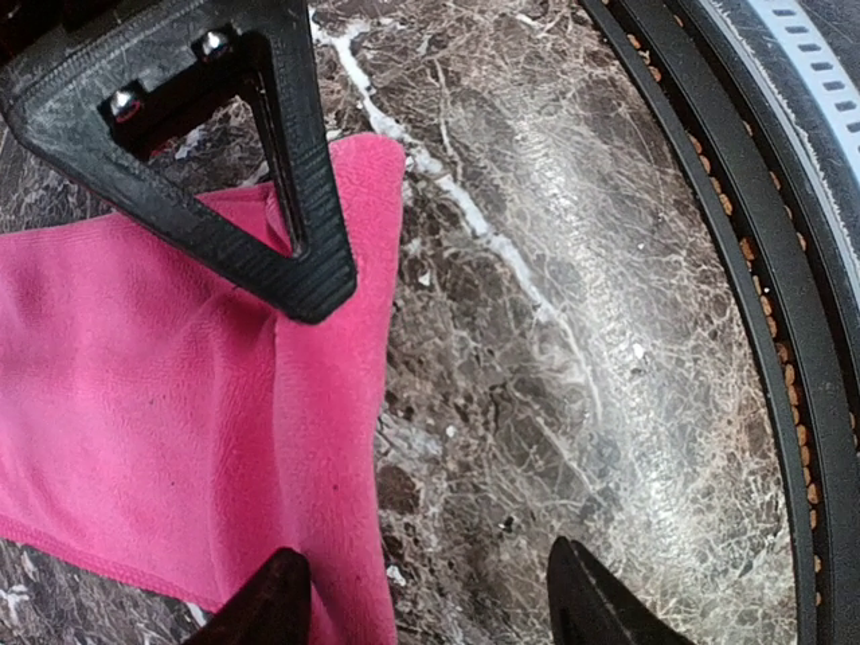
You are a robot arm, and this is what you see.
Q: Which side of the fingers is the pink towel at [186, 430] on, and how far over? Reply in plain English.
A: For the pink towel: 2.9 inches left.
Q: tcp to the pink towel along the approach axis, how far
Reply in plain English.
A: 1.6 inches from the fingertips.
